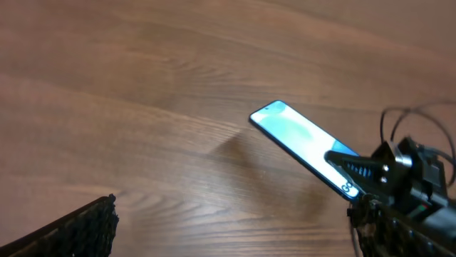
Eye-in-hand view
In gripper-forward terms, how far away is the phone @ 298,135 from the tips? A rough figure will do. 19 centimeters.
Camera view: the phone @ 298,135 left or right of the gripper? The answer is right.
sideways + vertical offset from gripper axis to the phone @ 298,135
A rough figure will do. Shift 9 centimeters to the right and 7 centimeters down.
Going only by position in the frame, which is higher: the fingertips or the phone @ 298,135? In the frame, the phone @ 298,135 appears higher than the fingertips.
